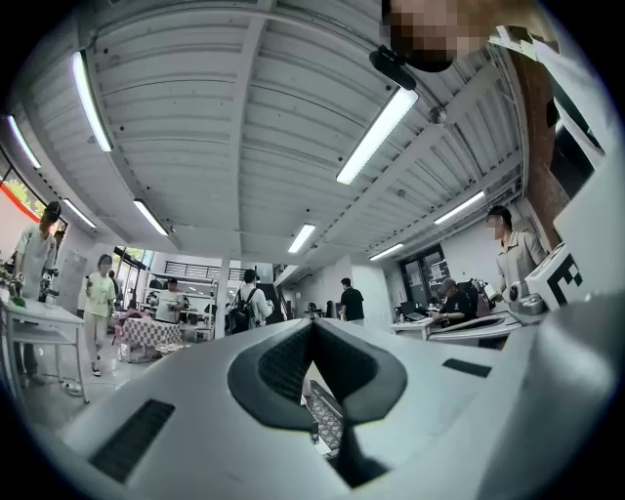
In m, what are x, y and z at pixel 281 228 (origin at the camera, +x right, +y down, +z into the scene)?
(-0.695, -0.439, 3.332)

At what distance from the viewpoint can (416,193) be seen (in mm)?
2498

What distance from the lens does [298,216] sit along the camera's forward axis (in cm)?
298.1

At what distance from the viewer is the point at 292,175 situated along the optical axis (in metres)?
2.042

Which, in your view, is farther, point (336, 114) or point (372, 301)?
point (372, 301)

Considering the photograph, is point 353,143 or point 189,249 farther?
point 189,249

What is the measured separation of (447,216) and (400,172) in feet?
5.727

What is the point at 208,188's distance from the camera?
204.4 cm

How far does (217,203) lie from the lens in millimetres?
2389

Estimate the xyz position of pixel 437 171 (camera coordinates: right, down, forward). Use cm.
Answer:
(221.8, -133.5, 195.2)

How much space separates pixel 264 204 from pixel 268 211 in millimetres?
204

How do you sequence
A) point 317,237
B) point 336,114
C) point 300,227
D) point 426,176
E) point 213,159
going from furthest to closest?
point 317,237 → point 300,227 → point 426,176 → point 213,159 → point 336,114

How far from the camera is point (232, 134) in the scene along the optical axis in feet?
3.877

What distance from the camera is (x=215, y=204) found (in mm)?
2397

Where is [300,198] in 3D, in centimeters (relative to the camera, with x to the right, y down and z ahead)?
(-20.5, -85.2, 251.5)

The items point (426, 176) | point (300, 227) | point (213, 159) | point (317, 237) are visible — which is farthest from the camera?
point (317, 237)

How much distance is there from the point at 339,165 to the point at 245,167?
4.351ft

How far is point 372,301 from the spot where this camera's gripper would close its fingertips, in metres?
5.023

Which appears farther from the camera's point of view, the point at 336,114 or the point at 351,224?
the point at 351,224

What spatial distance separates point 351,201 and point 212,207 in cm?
264.9

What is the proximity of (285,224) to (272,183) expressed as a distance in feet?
3.803

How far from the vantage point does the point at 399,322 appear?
1.986 meters

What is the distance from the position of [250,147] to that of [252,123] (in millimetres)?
326

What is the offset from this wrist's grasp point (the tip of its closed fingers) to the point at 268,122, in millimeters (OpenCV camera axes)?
(-495, -1439, 1203)

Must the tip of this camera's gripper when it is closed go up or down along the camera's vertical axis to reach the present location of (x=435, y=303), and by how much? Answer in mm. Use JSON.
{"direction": "down", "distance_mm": 1107}

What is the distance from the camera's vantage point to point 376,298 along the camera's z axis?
4503mm

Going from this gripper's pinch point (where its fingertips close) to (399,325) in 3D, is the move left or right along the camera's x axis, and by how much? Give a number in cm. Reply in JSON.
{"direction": "right", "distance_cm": 132.1}
